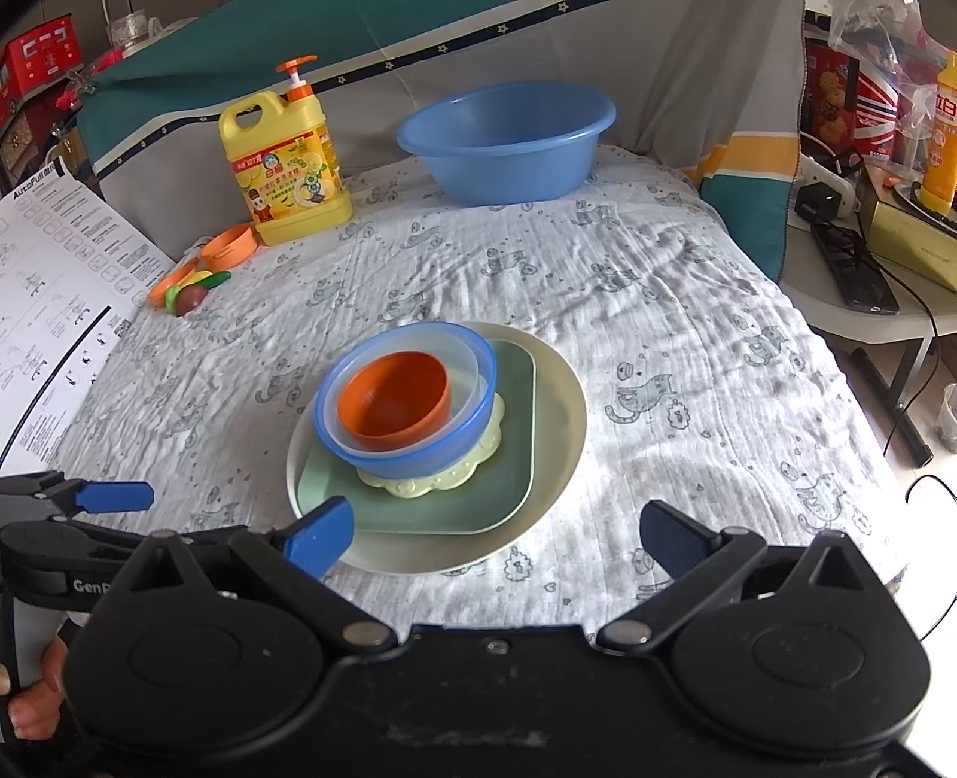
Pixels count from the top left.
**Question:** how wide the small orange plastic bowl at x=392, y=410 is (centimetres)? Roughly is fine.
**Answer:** 7 centimetres

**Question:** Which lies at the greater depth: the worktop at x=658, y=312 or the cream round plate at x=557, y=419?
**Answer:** the worktop

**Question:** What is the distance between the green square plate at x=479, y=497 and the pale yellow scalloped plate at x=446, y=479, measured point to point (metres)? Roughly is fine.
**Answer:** 0.02 metres

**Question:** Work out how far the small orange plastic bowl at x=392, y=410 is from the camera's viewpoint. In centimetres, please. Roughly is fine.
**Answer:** 25 centimetres

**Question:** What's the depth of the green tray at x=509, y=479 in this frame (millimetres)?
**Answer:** 226 millimetres

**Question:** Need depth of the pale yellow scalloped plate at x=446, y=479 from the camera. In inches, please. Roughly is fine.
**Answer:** 9 inches

